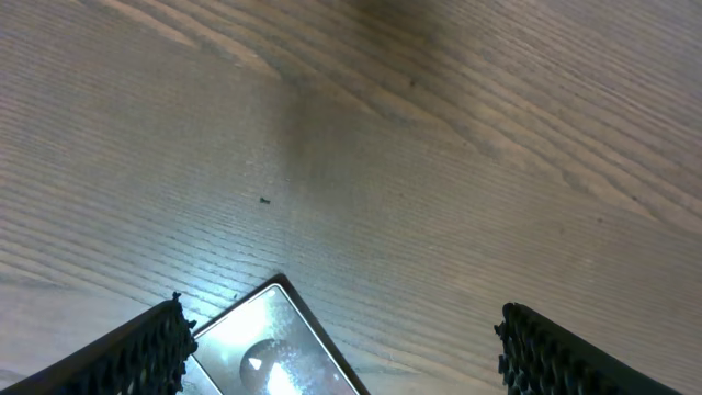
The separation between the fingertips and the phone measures 19 centimetres.
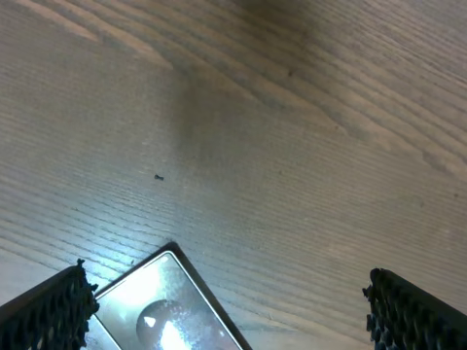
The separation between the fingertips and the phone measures 19 centimetres.
